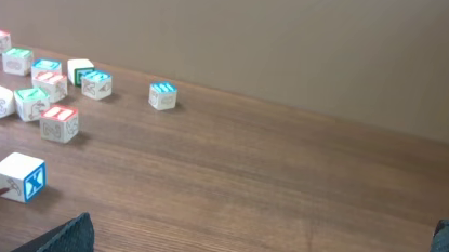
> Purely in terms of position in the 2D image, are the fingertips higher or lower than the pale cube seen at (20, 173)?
lower
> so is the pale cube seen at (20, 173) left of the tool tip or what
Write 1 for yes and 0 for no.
1
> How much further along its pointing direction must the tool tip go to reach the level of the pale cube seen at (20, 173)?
18.0 cm
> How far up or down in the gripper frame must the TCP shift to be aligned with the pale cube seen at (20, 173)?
down by 10.7 cm
